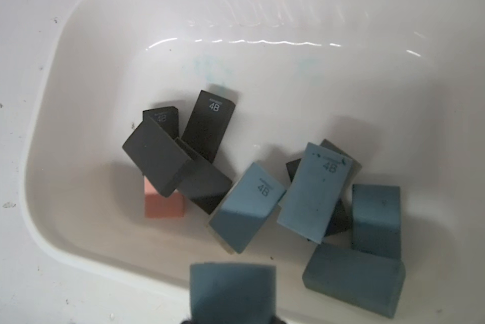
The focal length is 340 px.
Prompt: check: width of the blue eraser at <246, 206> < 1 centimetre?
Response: No

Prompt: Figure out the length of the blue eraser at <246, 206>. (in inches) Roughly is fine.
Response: Approximately 2 inches

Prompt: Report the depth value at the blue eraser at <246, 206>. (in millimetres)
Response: Approximately 196 millimetres

